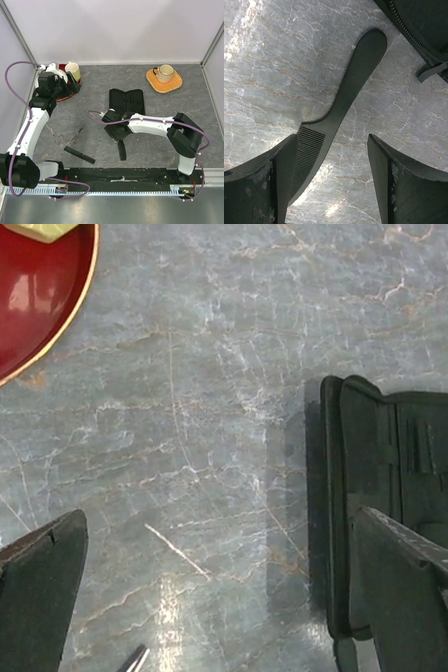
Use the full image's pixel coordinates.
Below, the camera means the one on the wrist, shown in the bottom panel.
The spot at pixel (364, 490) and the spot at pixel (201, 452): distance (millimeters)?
147 mm

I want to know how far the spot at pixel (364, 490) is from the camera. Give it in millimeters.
414 mm

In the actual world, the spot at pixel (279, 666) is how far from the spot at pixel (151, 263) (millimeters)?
351 mm

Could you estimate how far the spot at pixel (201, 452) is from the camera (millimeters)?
392 mm

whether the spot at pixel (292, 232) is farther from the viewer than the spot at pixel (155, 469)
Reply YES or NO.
YES

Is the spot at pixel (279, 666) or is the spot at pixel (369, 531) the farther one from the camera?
the spot at pixel (279, 666)

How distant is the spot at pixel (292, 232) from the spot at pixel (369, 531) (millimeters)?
404 mm

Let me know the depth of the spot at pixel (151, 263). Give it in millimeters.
399 mm

